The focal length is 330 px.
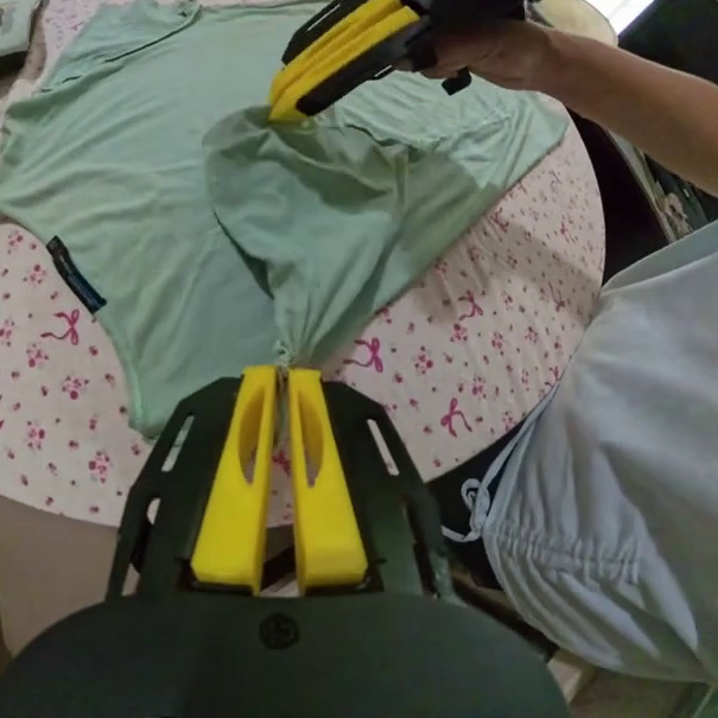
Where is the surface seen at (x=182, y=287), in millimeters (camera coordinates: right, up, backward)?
(-129, 55, -220)

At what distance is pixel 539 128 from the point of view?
1.562 ft

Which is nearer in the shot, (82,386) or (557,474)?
(82,386)

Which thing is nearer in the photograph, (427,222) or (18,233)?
(18,233)

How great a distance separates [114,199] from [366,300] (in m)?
0.23

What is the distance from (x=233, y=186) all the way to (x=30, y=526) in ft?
1.06

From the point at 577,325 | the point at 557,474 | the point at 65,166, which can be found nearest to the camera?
the point at 65,166

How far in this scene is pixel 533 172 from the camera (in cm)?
42.9

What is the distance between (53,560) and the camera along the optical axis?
5.92 inches

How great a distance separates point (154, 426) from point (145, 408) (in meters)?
0.01

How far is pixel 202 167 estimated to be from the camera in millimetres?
241

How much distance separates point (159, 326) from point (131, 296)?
34mm

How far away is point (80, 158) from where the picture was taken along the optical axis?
197mm

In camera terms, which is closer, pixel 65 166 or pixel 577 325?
pixel 65 166

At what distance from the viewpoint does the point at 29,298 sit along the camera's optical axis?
170 mm

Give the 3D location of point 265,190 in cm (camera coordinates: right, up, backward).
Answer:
(-7.3, 14.2, -25.2)

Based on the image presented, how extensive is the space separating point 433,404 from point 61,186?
0.38m

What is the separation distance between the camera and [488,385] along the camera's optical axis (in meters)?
0.32

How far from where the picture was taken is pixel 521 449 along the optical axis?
0.34 metres

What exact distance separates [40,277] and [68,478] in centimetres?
16.2

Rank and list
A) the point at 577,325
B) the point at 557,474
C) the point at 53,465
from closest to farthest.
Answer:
the point at 53,465 < the point at 557,474 < the point at 577,325

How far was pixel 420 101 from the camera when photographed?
14.31 inches

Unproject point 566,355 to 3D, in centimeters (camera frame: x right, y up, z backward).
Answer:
(25.7, 0.6, -37.6)
